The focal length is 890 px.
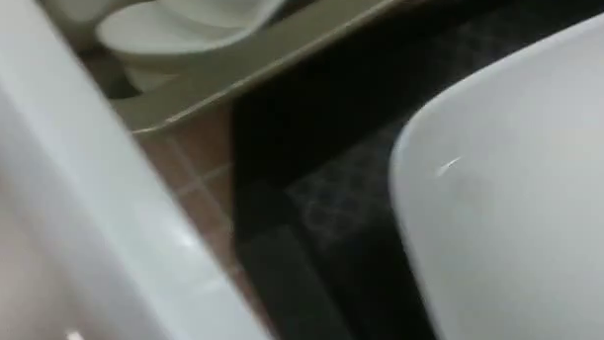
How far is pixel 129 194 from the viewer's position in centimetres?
21.3

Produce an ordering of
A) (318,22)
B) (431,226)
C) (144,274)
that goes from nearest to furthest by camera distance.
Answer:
(144,274), (318,22), (431,226)

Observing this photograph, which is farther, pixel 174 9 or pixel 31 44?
pixel 174 9

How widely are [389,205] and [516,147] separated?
0.060 m

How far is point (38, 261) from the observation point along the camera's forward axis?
1.119ft

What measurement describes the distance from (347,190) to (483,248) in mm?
60

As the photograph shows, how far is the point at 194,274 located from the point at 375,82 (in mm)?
197

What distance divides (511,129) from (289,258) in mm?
116

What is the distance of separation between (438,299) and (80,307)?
13.9 cm

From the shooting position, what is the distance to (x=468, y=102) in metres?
0.379

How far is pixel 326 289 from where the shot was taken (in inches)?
13.18

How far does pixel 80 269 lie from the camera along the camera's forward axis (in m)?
0.273

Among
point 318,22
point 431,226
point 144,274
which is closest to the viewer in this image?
point 144,274

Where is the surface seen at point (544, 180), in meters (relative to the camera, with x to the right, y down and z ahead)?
(0.101, 0.005, 0.377)

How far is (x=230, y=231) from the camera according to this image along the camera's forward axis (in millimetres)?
351

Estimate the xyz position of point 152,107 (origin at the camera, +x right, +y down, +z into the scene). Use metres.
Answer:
(-0.047, -0.020, 0.279)

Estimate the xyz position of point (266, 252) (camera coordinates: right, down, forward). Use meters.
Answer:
(-0.013, 0.031, 0.335)

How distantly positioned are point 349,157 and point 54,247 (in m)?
0.127

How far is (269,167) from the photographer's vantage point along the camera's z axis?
36.4 cm

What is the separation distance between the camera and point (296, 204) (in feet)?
1.178

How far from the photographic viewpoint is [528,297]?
359mm

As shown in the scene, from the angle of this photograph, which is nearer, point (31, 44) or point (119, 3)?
point (31, 44)
